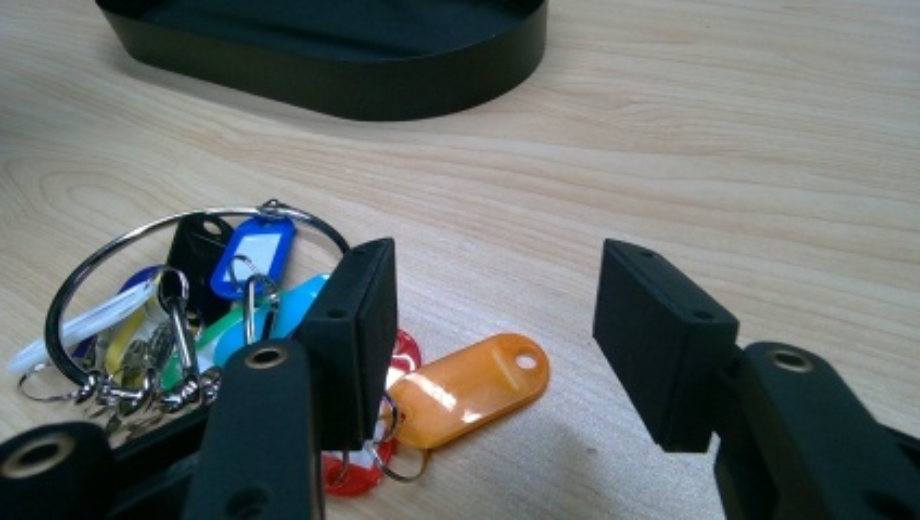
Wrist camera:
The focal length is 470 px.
### Does the orange tag at pixel (471,386) fit in 50 mm of space side to side? Format: JSON
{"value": true}

### I need the length of the orange tag at pixel (471,386). I need it in millimeters. Roughly is fine. Format: JSON
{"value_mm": 44}

### Guess how far the orange tag at pixel (471,386) is from the lens. I need it in millimeters. Roughly is fine. Format: JSON
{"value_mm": 127}

